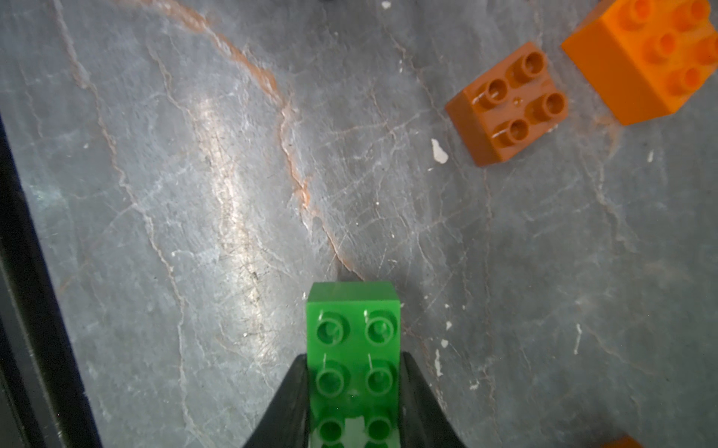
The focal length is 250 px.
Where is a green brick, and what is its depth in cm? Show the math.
Location: (352, 310)
Opposite edges: (307, 364), (398, 364)
Size in pixels = 398 - 307 = 91 px
True size ≈ 3.0 cm
Distance = focal length · true size / size in pixels = 250 · 3.0 / 91 = 8.2 cm
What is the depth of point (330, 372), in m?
0.08
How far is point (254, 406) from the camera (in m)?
0.13
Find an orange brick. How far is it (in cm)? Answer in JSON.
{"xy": [641, 47], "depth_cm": 9.9}
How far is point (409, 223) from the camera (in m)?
0.12
